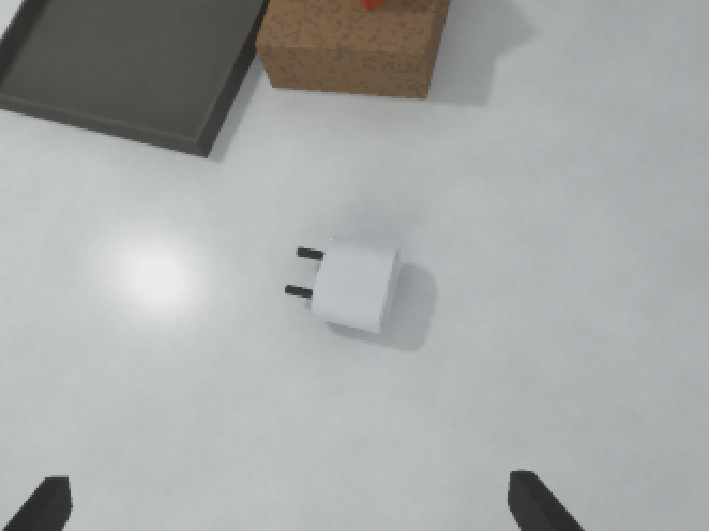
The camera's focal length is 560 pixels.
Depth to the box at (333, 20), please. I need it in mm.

277 mm.

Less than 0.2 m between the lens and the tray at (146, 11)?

No

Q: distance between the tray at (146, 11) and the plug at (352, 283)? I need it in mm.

Straight line: 234 mm.

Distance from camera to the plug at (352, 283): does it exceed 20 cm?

Yes

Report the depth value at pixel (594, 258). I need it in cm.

Its depth is about 25.3 cm.

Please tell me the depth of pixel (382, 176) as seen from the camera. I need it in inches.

Around 11.1 in.

